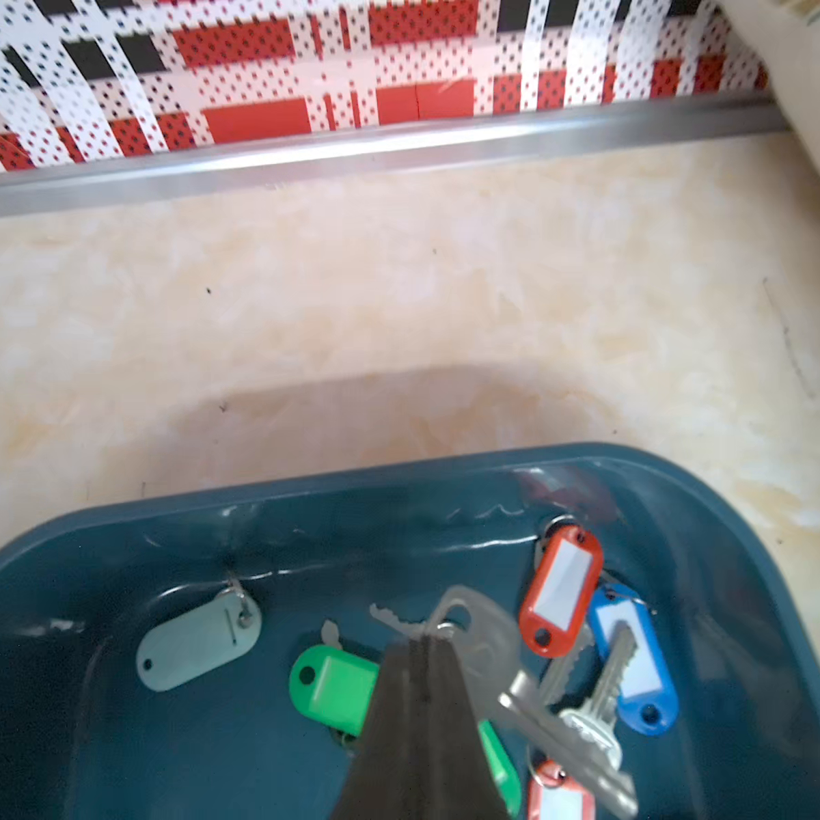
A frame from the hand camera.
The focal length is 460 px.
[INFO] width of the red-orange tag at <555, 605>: 2 centimetres
